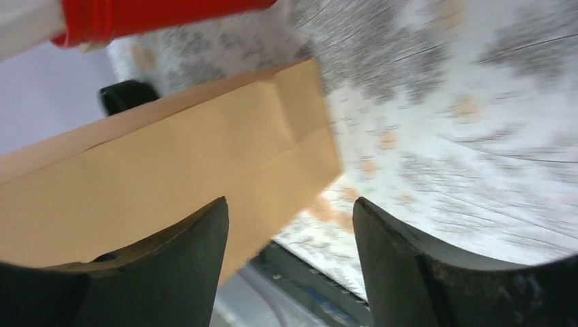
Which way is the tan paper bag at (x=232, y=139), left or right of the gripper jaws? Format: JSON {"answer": "left"}
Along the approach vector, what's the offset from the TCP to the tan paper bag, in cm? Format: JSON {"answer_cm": 6}
